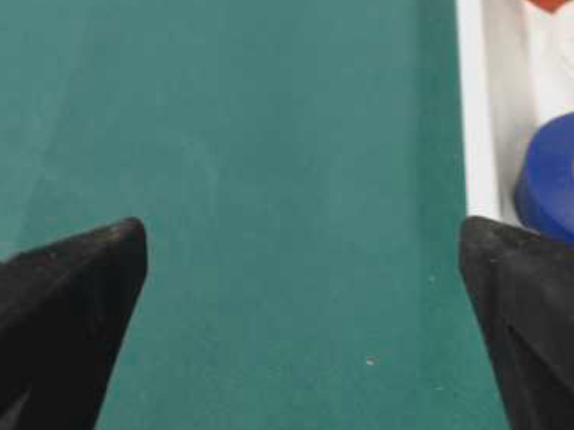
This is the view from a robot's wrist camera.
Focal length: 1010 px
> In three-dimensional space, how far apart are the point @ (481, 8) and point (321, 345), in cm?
Somewhere around 16.0 cm.
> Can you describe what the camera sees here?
The view looks down on a plain, mostly empty surface with a few small specks on it. Two dark gripper fingers reach in from the lower left and lower right. At the right edge is part of a white tray or box with a round blue object and a bit of something red or orange inside.
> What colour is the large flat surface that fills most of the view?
It is a dark bluish green.
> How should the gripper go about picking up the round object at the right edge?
Move over it first, then lower the open fingers around its sides without hitting the white rim next to it.
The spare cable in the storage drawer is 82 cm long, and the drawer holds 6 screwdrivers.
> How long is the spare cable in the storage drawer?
The spare cable is 82 cm long.
